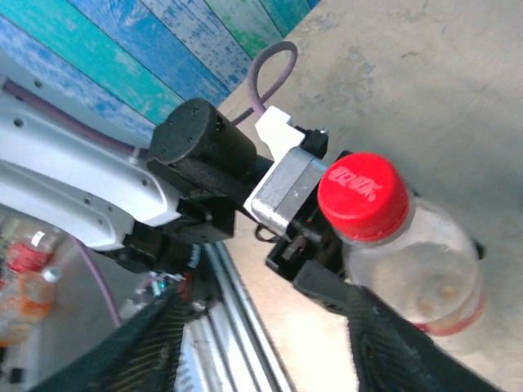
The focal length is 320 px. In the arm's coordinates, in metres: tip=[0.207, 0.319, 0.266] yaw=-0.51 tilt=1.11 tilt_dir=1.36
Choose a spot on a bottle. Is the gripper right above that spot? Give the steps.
Bottle: at (421, 274)
Going straight down, the gripper lands at: (421, 357)
Error right in the picture ≈ 0.036 m
Error up in the picture ≈ 0.024 m
Picture right, in the arm's axes = (cos(yaw), sin(yaw)) = (cos(-0.51), sin(-0.51)) = (0.873, -0.488)
Picture up, in the arm's axes = (-sin(yaw), cos(yaw)) = (0.488, 0.873)
Move = error right × picture right + error up × picture up = 0.036 × (0.873, -0.488) + 0.024 × (0.488, 0.873) = (0.043, 0.003) m
Goal = tip + move = (0.207, 0.319) + (0.043, 0.003) = (0.250, 0.322) m
Distance to move = √(0.043² + 0.003²) = 0.043 m
Lined up (within 0.02 m)? 0.043 ≥ 0.02, so no
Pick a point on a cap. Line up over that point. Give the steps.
Cap: at (362, 196)
Going straight down, the gripper lands at: (421, 357)
Error right in the picture ≈ 0.030 m (measured parallel to the ground, though from here the point appears left of the landing spot)
Error up in the picture ≈ 0.034 m
Picture right, in the arm's axes = (cos(yaw), sin(yaw)) = (cos(-0.51), sin(-0.51)) = (0.873, -0.488)
Picture up, in the arm's axes = (-sin(yaw), cos(yaw)) = (0.488, 0.873)
Move = error right × picture right + error up × picture up = 0.030 × (0.873, -0.488) + 0.034 × (0.488, 0.873) = (0.043, 0.015) m
Goal = tip + move = (0.207, 0.319) + (0.043, 0.015) = (0.250, 0.334) m
Distance to move = √(0.043² + 0.015²) = 0.046 m
Lined up to begin with (within 0.02 m)? 0.046 ≥ 0.02, so no
